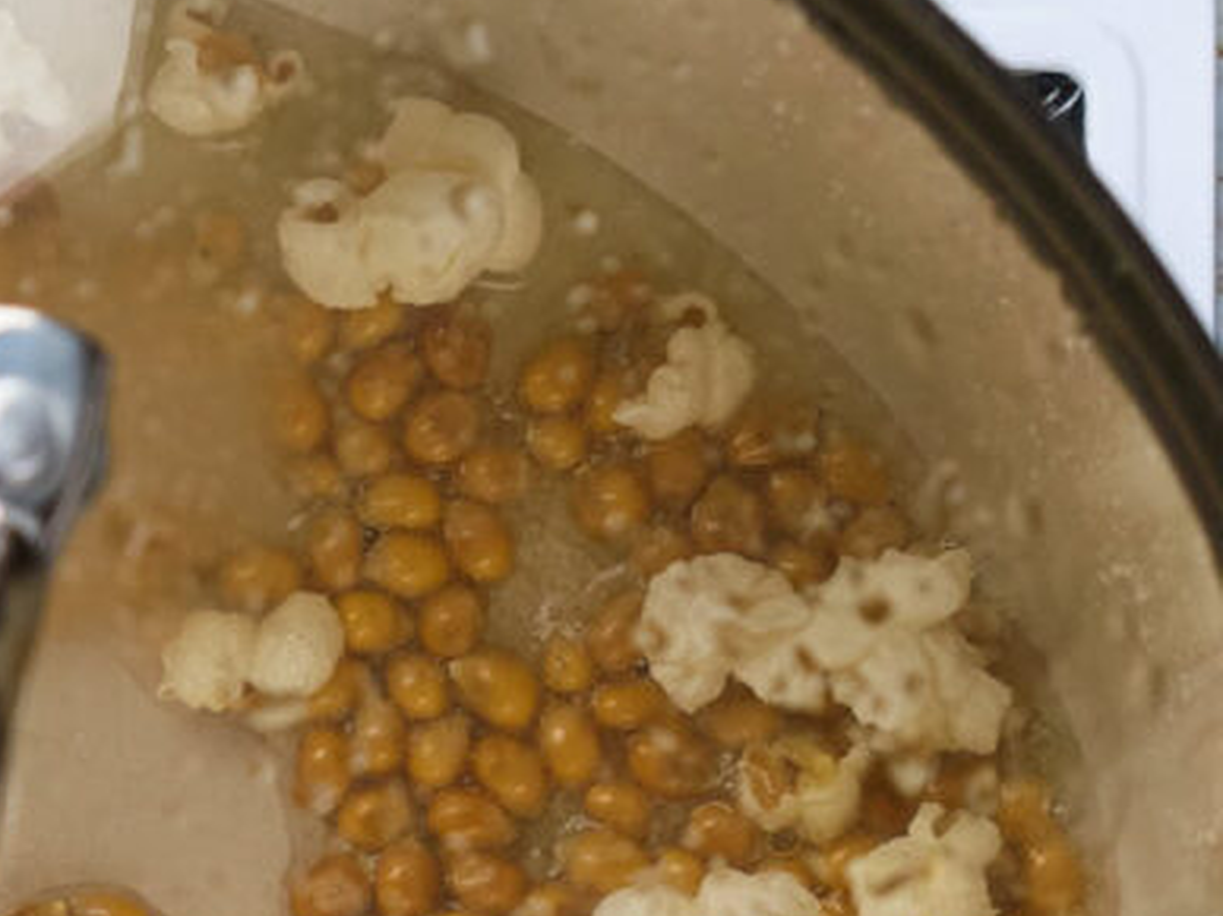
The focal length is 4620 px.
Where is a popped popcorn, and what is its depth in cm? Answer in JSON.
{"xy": [832, 645], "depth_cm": 43.5}
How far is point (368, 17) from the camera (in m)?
0.432
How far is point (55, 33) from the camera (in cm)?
42.6
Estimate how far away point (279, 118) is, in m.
0.433
